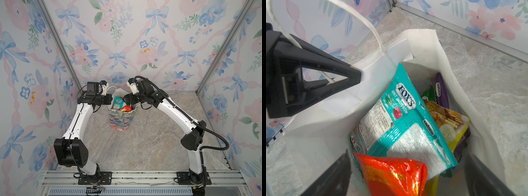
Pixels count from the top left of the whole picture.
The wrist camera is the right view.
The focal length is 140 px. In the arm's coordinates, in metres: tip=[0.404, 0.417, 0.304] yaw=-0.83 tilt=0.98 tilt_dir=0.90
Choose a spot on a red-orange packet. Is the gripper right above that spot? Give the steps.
Red-orange packet: pixel (396, 177)
Going straight down, the gripper lands at: (420, 162)
Error right in the picture ≈ -0.029 m
Error up in the picture ≈ -0.014 m
Picture right, in the arm's axes = (cos(yaw), sin(yaw)) = (cos(-0.83), sin(-0.83)) = (0.675, -0.738)
Picture up, in the arm's axes = (-sin(yaw), cos(yaw)) = (0.738, 0.675)
Move = error right * picture right + error up * picture up = -0.029 * (0.675, -0.738) + (-0.014) * (0.738, 0.675) = (-0.030, 0.012) m
Goal = tip + move = (0.404, 0.417) + (-0.030, 0.012) = (0.374, 0.429) m
Length of the move = sqrt((-0.030)^2 + 0.012^2) = 0.032 m
Lined up (within 0.02 m)? 0.032 >= 0.02, so no
